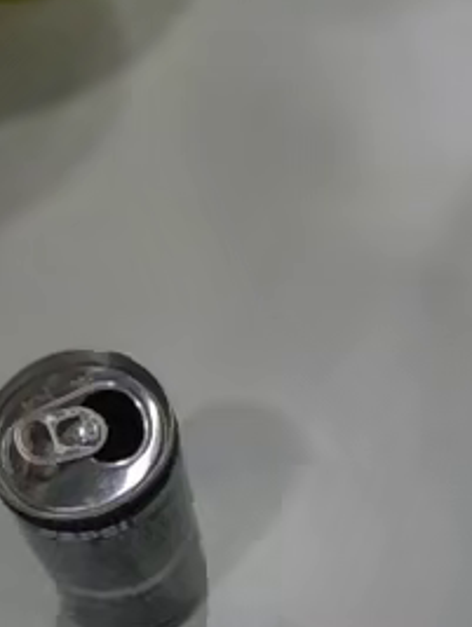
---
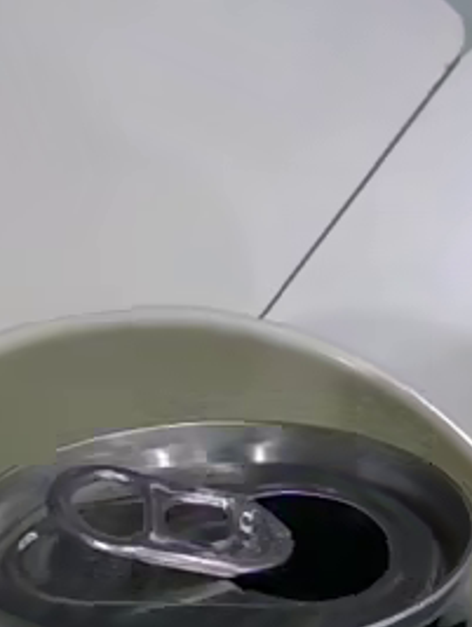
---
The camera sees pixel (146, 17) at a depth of 63.3cm.
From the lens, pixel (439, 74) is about 61.8cm away.
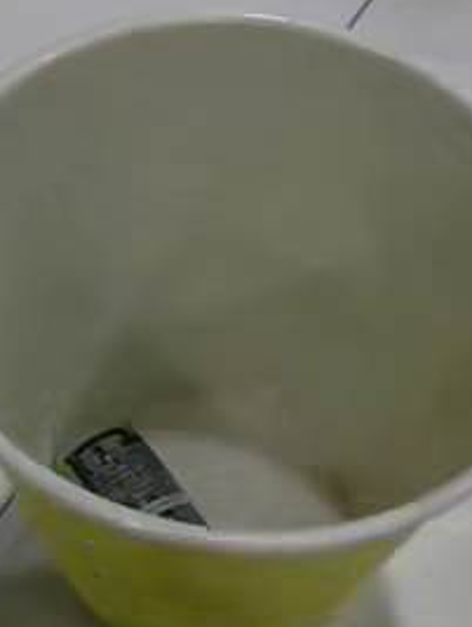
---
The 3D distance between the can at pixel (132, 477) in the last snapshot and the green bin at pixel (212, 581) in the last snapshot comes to 18.7cm.
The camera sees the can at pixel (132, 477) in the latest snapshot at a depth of 44.6cm.
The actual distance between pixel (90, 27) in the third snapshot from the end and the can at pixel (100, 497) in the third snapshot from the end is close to 34.9cm.
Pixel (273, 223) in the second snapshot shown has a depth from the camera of 55.1cm.
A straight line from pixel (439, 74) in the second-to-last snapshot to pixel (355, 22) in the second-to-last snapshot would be 6.7cm long.
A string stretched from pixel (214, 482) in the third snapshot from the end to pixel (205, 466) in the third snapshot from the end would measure 0.8cm.
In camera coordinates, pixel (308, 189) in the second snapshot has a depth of 56.6cm.
